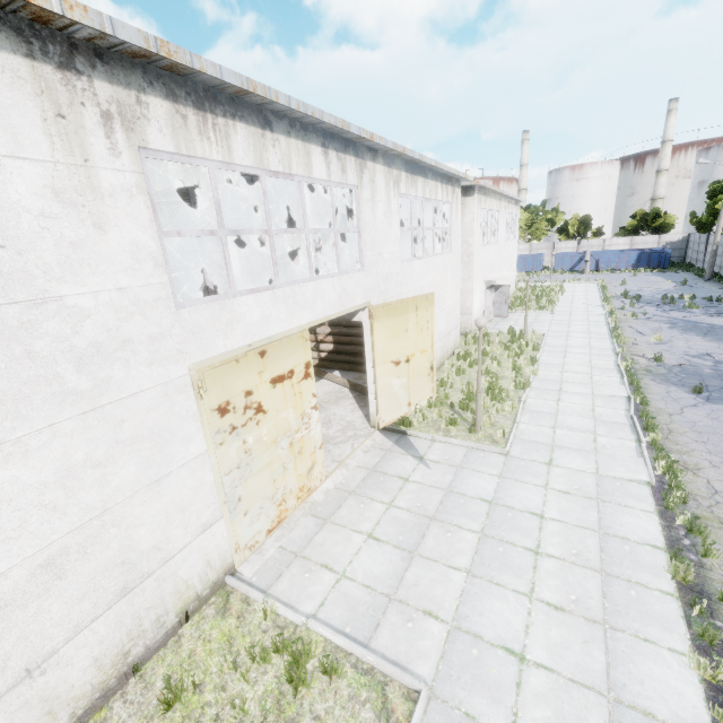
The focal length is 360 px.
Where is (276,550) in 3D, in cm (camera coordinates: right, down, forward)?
(-168, 374, 714)

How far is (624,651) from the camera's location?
16.4 ft

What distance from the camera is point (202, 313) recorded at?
5.60 m

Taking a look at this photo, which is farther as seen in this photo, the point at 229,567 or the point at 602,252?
the point at 602,252

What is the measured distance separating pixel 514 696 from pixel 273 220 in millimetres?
22689

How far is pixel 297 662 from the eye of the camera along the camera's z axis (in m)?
5.11

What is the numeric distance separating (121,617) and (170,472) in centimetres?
195

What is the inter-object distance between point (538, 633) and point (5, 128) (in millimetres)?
8910

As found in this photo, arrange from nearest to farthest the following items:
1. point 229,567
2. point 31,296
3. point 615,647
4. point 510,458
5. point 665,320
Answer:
point 31,296
point 615,647
point 229,567
point 510,458
point 665,320

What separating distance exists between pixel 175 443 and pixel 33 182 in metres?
3.56

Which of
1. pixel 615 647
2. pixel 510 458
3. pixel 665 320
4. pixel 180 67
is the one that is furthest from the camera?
pixel 665 320

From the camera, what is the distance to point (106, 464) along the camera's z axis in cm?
461

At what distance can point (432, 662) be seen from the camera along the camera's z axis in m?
5.05

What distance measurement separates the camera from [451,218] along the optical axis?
52.0 feet

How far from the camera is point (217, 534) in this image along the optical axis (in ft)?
20.5

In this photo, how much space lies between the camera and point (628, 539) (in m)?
6.75

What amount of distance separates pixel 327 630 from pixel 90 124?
7.34m

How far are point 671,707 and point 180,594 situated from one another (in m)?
6.78

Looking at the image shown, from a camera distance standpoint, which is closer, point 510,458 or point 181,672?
point 181,672

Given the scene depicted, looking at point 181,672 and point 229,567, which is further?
point 229,567

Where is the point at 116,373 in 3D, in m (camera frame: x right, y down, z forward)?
(-3.12, 0.15, 4.61)

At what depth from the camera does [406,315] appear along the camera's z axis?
11.0 metres

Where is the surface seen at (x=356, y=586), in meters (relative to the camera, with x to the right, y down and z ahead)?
(-0.09, 3.90, 6.25)
